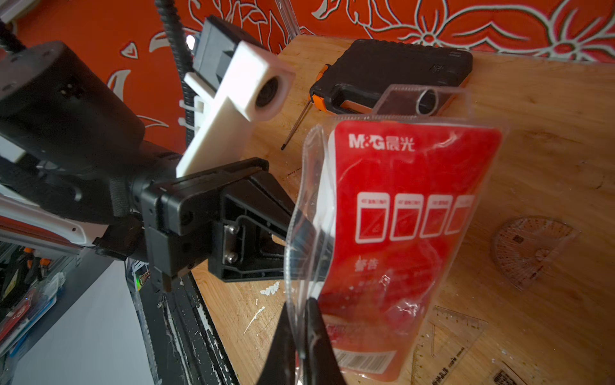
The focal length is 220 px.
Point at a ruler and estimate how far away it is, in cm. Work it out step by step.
Position in the image: (530, 239)
Opposite edges: (501, 270), (551, 218)
Apparent span = √((551 − 501)² + (270 − 218)²) = 72 px
True span ≈ 9.0 cm
Depth = focal length × true span / apparent span = 220 × 9.0 / 72 = 27.5 cm
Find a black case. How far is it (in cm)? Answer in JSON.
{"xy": [374, 64], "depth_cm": 45.7}
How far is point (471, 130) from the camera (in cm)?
8.3
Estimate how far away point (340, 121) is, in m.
0.09
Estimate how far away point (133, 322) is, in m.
0.46
